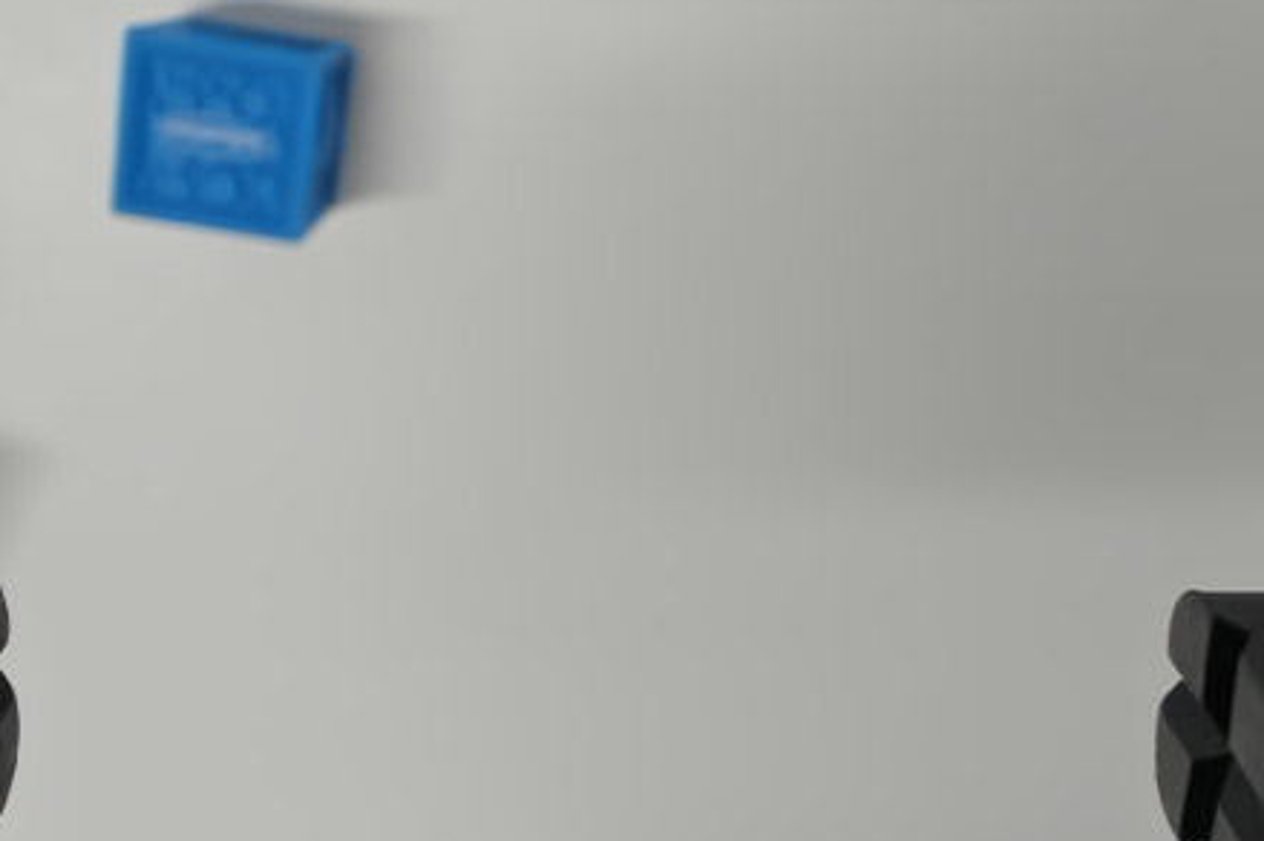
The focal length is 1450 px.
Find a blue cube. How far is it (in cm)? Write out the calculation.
Pixel: (234, 110)
Edges: (216, 225), (244, 29)
Span in the image = sqrt((244 - 216)^2 + (225 - 29)^2) = 198 px
True span: about 5.6 cm
Distance = focal length * true span / span in the image = 1450 * 5.6 / 198 = 41.0 cm
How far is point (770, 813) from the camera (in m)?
0.50
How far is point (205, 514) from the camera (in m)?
0.48
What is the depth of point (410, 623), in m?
0.49
